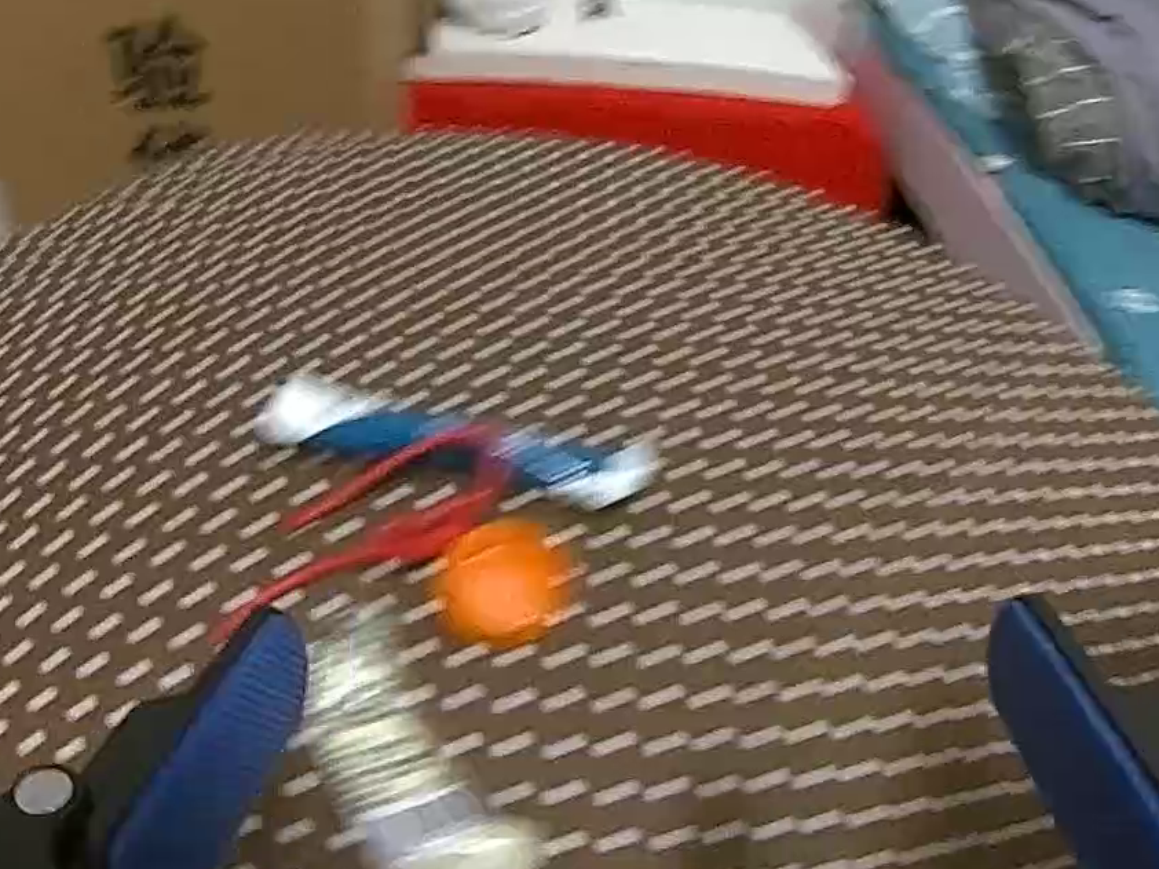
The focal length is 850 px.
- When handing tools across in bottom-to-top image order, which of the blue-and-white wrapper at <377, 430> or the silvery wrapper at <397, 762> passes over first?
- the silvery wrapper
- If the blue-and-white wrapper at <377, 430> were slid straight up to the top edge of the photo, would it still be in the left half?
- yes
